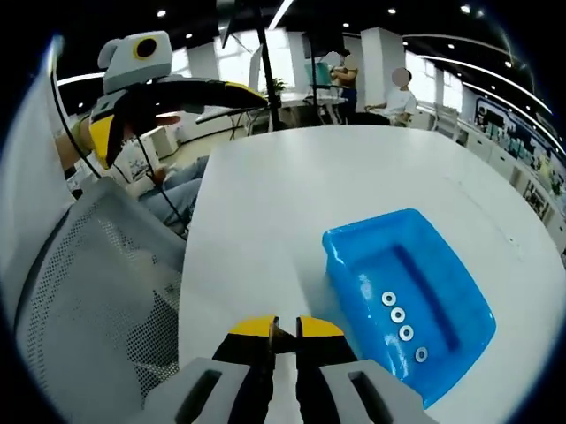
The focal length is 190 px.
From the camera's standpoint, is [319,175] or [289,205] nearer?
[289,205]

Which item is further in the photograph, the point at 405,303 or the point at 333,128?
the point at 333,128

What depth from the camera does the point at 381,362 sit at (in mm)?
89

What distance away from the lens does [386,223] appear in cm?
17.2

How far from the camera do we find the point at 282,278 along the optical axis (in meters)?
0.191

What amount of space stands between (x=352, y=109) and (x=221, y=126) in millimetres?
2949

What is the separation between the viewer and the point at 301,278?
0.620ft

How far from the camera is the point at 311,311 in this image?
0.162 metres

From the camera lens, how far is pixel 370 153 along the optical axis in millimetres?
415

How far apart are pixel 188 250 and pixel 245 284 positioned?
0.101 metres

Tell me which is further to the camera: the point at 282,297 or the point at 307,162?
the point at 307,162

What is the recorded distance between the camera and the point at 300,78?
3163 mm

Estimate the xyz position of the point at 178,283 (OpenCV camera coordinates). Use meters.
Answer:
(-0.139, 0.076, 0.205)

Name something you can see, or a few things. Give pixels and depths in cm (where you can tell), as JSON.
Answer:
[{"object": "container", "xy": [442, 265], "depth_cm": 13.6}, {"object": "grey mesh chair", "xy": [89, 291]}, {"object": "tweezers", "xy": [281, 339]}]

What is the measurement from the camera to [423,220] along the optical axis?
160 millimetres

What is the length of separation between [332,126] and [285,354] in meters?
0.704

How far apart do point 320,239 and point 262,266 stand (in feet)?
0.253

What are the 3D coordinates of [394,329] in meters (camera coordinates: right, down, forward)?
(0.101, 0.096, 0.133)
